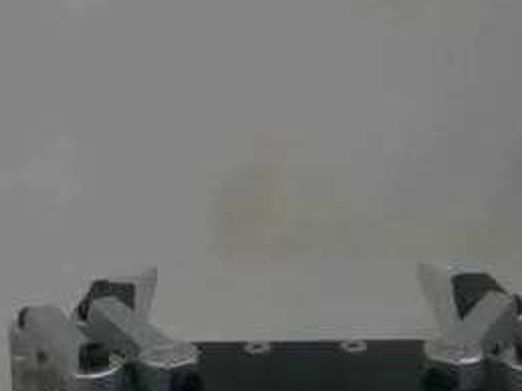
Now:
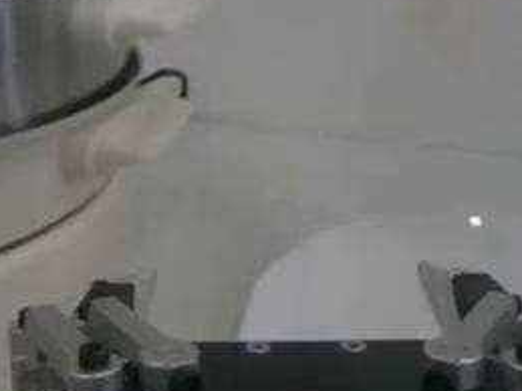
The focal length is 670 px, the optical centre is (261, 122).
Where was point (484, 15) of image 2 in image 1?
[287, 201]
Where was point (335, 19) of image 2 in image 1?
[122, 256]
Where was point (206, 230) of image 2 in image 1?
out of view
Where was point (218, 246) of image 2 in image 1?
out of view
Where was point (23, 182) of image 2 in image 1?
out of view
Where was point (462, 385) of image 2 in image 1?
on the gripper
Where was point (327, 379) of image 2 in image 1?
on the gripper
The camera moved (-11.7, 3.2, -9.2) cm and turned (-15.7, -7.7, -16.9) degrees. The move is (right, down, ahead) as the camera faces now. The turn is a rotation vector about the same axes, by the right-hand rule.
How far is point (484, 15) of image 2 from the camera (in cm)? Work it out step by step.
Match in image 1: (287, 201)
Lens distortion: small
Without the rotation = (287, 201) rotated by (15.7, 7.7, 16.9) degrees = (380, 36)
Shift in x = 380 - 484 = -104 px
Pixels from centre = 380 - 261 = 119 px
Depth = (focal length * move right - pixels from centre * move ahead) / shift = (670 * (-11.7) - 119 * (-9.2)) / (-104) = (-7839 - (-1094.8)) / (-104) = -6744.2 / (-104) = 64.8 cm
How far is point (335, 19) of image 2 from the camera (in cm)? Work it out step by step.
Match in image 1: (122, 256)
Lens distortion: small
Without the rotation = (122, 256) rotated by (15.7, 7.7, 16.9) degrees = (209, 40)
Shift in x = 209 - 335 = -126 px
Pixels from centre = 209 - 261 = -52 px
Depth = (focal length * move right - pixels from centre * move ahead) / shift = (670 * (-11.7) - (-52) * (-9.2)) / (-126) = (-7839 - 478.4) / (-126) = -8317.4 / (-126) = 66.0 cm
